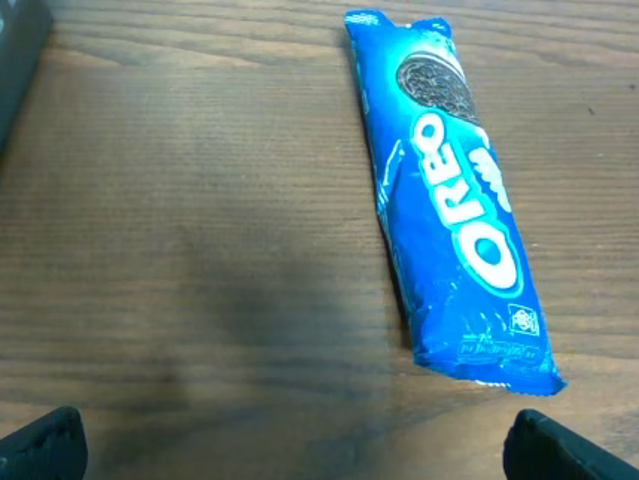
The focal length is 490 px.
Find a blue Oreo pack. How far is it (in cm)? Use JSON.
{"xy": [469, 294], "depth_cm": 17.4}
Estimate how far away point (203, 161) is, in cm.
22.8
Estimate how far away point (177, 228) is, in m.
0.210
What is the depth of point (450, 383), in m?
0.187
